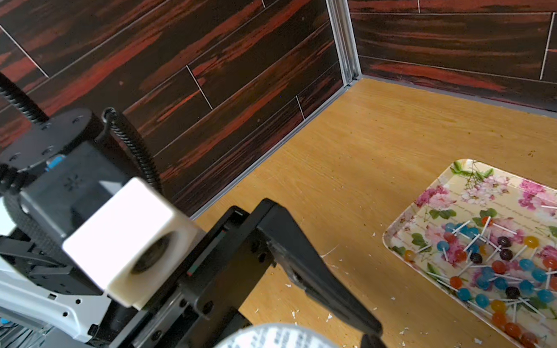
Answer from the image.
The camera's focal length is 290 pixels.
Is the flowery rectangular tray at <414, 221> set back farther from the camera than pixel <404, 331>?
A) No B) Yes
B

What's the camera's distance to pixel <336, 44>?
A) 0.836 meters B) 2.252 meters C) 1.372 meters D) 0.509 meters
A

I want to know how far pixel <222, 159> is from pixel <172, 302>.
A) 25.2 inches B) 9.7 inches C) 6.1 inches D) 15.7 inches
A

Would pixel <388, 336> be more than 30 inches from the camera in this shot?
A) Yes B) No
B

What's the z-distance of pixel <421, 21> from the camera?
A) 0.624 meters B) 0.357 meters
A

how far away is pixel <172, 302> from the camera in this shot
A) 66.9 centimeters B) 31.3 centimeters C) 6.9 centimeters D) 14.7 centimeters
D

